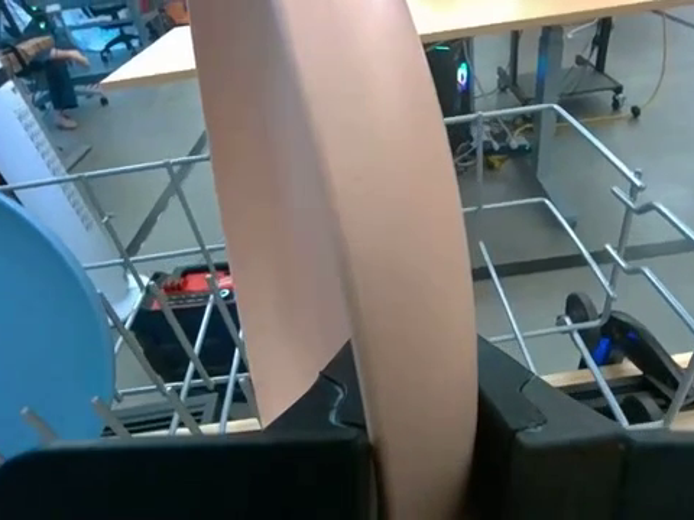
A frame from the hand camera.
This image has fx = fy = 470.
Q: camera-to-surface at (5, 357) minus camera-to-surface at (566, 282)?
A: roughly -4.2 ft
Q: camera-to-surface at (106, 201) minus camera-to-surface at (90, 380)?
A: roughly 7.8 ft
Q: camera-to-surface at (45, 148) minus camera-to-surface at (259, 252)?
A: roughly 4.4 ft
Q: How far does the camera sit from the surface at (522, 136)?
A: roughly 7.4 ft
